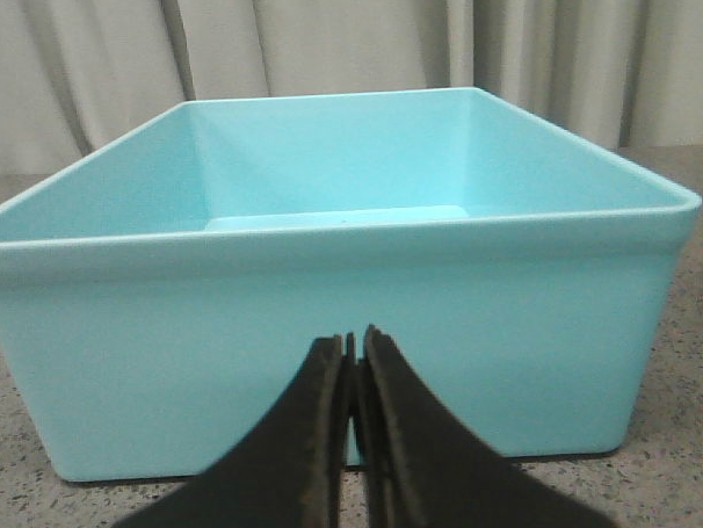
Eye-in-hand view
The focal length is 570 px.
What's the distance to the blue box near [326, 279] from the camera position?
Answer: About 18.0 cm.
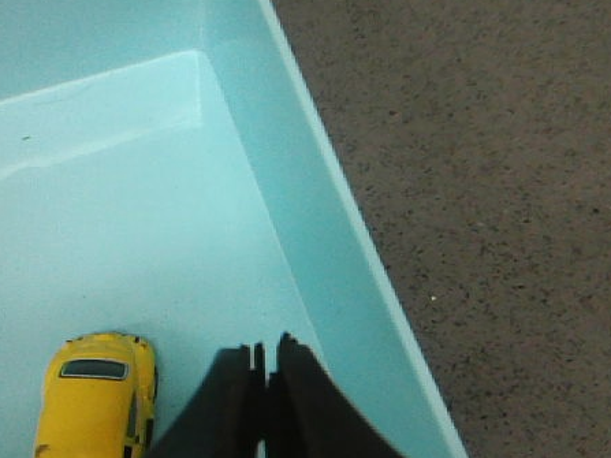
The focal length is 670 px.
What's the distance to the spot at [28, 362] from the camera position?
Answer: About 29.8 cm.
